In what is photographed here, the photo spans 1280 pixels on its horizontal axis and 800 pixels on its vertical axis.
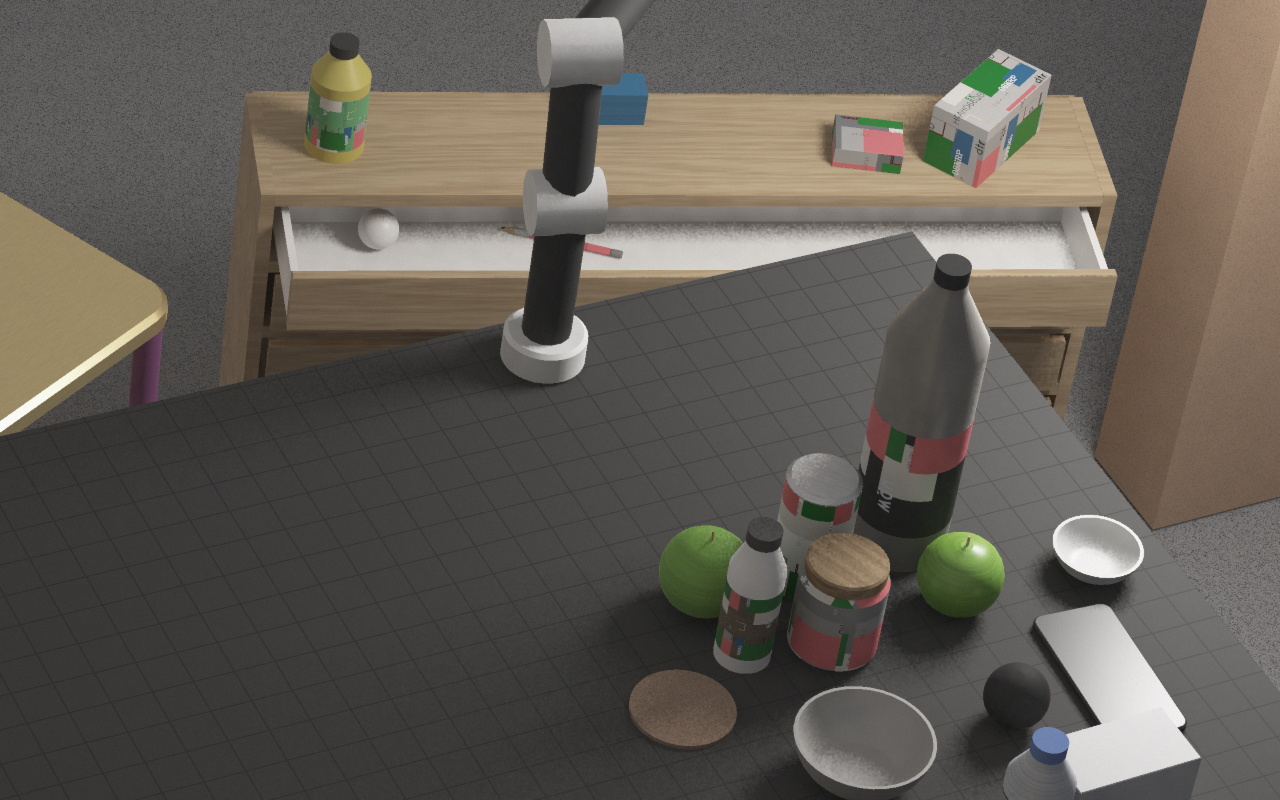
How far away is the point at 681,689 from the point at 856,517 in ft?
0.836

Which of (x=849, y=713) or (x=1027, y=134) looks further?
(x=1027, y=134)

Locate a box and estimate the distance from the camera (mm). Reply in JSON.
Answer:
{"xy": [1133, 760], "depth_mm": 4024}

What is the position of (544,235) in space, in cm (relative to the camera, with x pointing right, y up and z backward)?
(-8.4, 14.4, -429.6)

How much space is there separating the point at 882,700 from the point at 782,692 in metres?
0.094

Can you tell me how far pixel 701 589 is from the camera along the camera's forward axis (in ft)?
13.572

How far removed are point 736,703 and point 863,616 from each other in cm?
12.9

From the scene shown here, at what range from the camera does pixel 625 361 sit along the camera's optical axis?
174.41 inches

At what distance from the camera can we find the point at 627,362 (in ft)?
14.532

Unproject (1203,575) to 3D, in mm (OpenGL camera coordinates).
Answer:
(626, -195, -5436)

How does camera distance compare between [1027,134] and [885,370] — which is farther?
[1027,134]

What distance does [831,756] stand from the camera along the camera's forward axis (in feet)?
13.356

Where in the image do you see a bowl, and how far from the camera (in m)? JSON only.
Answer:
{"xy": [1097, 549], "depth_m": 4.310}

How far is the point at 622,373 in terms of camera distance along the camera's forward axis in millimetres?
4417

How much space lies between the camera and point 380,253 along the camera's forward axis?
16.712 ft

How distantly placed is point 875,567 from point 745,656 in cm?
13.3

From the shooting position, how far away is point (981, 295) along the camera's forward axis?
5098 mm

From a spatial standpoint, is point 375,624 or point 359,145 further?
point 359,145

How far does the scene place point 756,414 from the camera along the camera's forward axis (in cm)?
439.7
